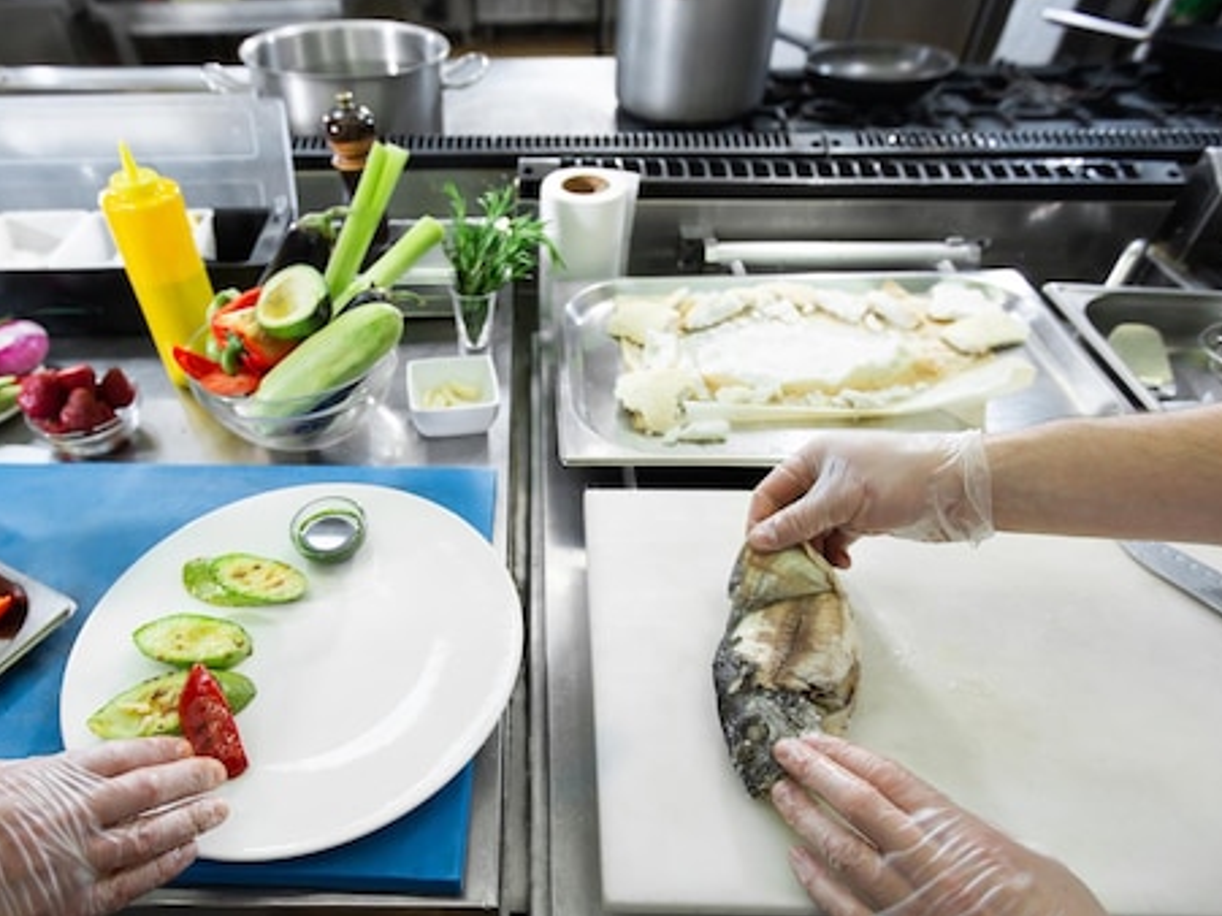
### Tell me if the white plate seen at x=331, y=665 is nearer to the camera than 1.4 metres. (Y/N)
Y

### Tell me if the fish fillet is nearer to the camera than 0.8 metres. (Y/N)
Y

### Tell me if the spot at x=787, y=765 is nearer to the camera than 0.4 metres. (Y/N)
N

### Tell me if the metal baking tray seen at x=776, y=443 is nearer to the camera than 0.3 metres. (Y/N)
N

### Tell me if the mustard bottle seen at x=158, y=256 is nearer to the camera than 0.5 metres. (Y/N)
N

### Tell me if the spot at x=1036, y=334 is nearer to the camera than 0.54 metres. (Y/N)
N

